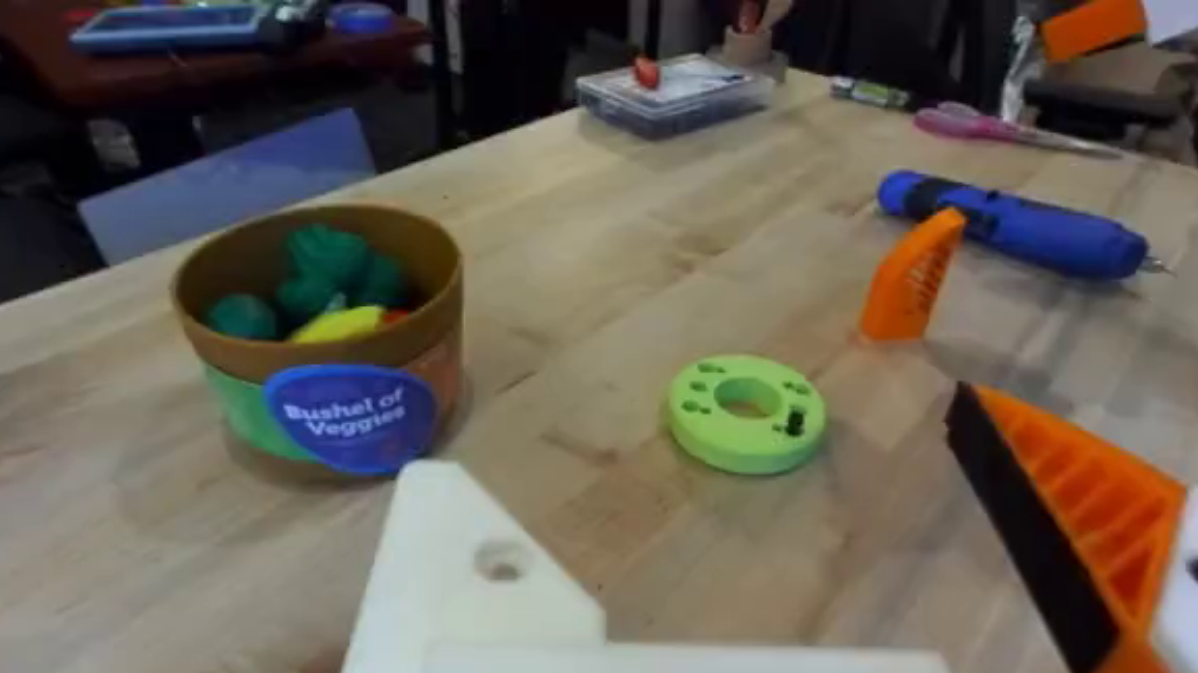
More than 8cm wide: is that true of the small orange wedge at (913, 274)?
No.
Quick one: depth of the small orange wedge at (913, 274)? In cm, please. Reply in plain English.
In this image, the depth of the small orange wedge at (913, 274) is roughly 48.4cm.
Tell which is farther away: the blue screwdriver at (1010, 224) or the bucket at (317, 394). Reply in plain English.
Of the blue screwdriver at (1010, 224) and the bucket at (317, 394), the one farther from the camera is the blue screwdriver.
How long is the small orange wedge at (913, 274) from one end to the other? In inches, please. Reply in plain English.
The actual length of the small orange wedge at (913, 274) is close to 3.4in.
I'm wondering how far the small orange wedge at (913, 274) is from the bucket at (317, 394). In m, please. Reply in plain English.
The Euclidean distance from the bucket at (317, 394) to the small orange wedge at (913, 274) measures 0.367m.
